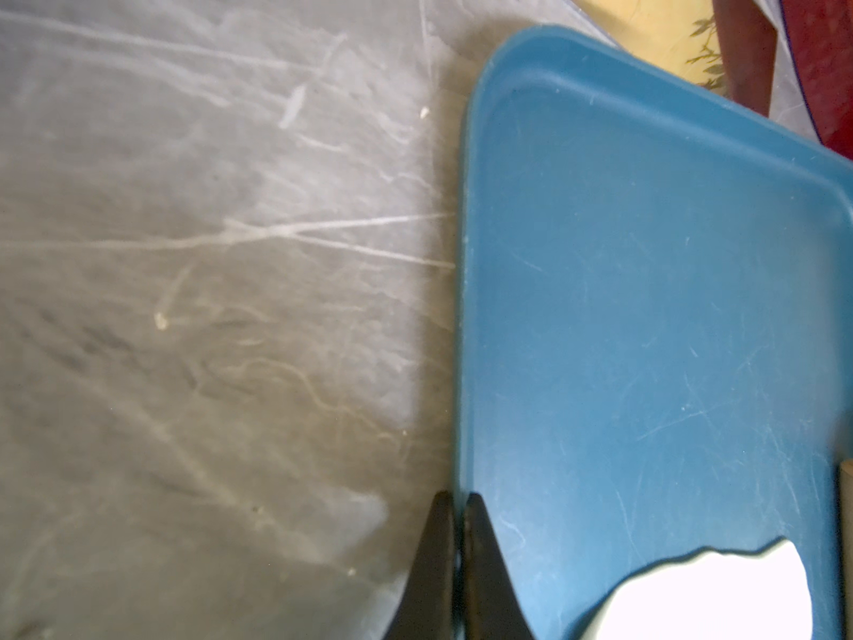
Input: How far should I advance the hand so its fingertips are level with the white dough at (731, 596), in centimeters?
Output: Something like 1.5 cm.
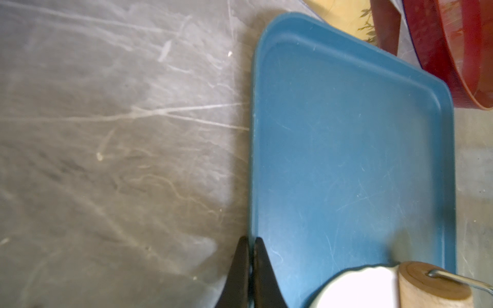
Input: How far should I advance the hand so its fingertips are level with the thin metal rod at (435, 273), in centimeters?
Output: Something like 1.9 cm.
